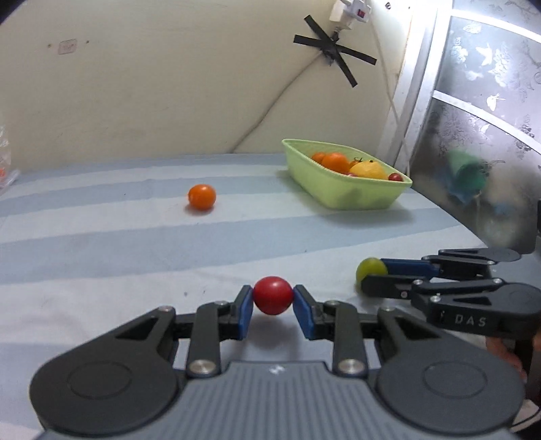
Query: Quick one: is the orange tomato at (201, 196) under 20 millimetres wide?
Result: nope
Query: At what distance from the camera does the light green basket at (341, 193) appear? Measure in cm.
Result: 31.1 centimetres or so.
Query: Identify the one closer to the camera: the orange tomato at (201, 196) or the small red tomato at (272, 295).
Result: The small red tomato sits closer.
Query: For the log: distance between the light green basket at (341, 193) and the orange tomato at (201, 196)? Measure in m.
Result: Estimated: 0.171 metres.
